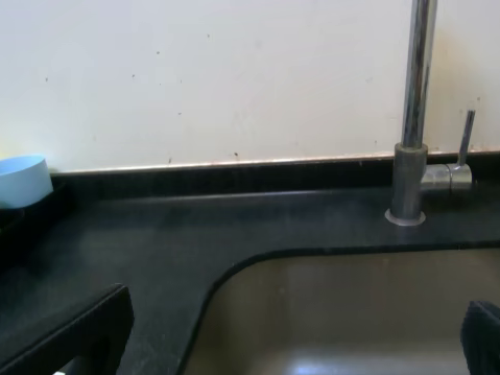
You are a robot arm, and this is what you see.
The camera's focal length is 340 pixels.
Were the faucet moved across to the gripper's other side, would it appear left of the gripper in the image?
yes
If the faucet is the target, is a rightward correction in the camera view the wrong move?
no
